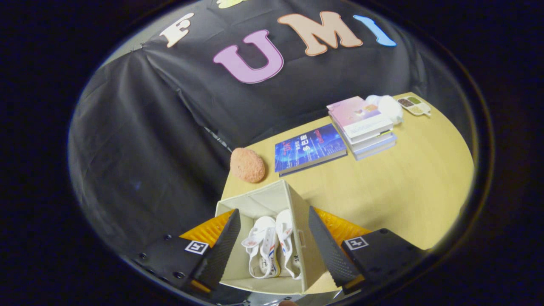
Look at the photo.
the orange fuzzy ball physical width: 154 mm
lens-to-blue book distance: 494 mm
